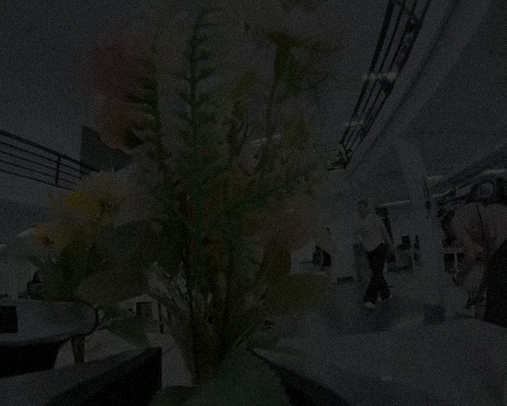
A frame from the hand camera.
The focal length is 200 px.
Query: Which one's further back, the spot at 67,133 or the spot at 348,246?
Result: the spot at 348,246
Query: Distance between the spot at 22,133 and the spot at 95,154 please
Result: 1.74 metres
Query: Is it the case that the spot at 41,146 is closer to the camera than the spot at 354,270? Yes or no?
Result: yes
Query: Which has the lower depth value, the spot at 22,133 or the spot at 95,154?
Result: the spot at 22,133
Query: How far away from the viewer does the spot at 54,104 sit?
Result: 2.91 metres
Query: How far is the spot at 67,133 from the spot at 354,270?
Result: 7.30 metres
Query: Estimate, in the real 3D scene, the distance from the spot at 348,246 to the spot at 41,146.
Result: 7.02 metres
